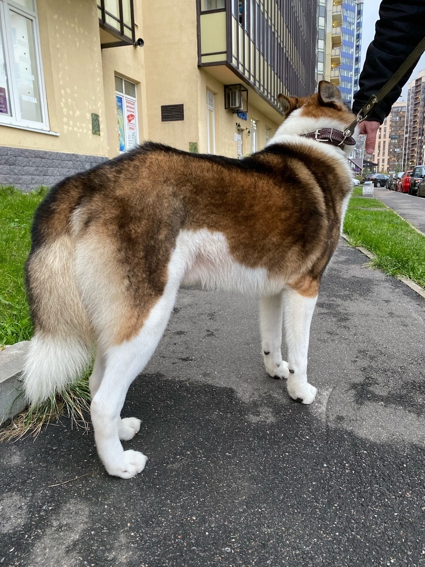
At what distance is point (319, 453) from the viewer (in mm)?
2080

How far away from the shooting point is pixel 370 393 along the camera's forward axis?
8.80 ft

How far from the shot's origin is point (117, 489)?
1.85m

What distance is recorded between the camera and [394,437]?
7.27 feet

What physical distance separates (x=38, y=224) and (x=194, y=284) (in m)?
0.88

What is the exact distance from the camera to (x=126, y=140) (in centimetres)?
1366

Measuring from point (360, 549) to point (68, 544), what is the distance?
1.15 m

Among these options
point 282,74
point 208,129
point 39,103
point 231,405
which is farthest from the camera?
point 282,74

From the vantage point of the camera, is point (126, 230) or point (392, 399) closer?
point (126, 230)

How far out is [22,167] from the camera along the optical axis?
812cm

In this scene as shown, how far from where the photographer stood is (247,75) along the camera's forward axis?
16266 millimetres

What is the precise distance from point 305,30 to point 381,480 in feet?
124

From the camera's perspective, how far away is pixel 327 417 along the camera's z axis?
241cm

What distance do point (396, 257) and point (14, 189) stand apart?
702 cm

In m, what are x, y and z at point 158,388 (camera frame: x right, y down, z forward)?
(-0.38, 0.75, 2.77)

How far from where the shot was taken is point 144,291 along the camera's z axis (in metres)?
1.83

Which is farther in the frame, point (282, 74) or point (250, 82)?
point (282, 74)

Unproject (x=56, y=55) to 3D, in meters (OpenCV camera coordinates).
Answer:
(-3.59, -5.25, 8.97)

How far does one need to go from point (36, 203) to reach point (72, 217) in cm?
543

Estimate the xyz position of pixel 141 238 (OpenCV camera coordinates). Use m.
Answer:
(-0.33, -0.21, 1.82)

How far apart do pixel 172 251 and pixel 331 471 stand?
4.44 feet

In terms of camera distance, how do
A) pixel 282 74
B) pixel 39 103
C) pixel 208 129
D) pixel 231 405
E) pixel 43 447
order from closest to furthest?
1. pixel 43 447
2. pixel 231 405
3. pixel 39 103
4. pixel 208 129
5. pixel 282 74

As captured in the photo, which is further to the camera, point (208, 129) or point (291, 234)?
point (208, 129)
